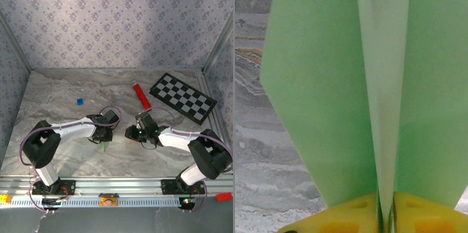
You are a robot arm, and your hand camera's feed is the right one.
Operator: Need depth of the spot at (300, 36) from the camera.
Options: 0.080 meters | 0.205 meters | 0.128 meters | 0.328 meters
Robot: 0.080 meters
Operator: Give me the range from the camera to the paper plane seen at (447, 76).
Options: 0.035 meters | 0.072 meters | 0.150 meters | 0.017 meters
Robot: 0.072 meters
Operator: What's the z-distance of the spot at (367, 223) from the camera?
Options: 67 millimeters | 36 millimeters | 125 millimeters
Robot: 67 millimeters
